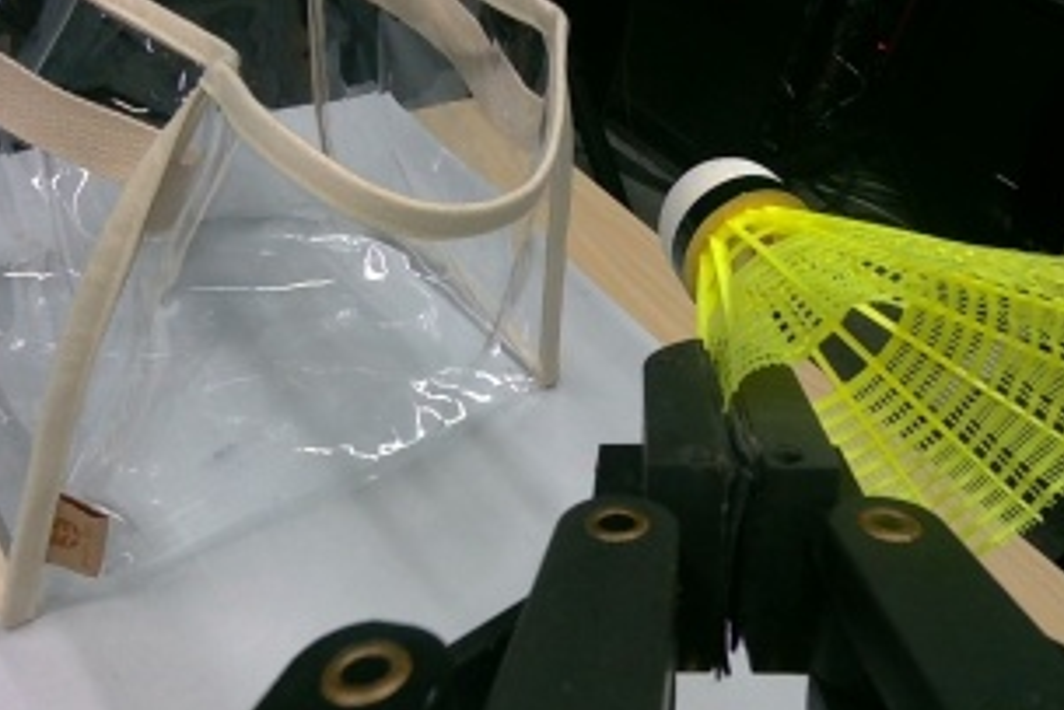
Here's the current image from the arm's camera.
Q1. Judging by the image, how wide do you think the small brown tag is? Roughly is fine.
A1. 2 cm.

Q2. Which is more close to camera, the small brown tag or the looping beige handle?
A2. The looping beige handle.

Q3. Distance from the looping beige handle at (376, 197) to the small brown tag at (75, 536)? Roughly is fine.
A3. 19 cm.

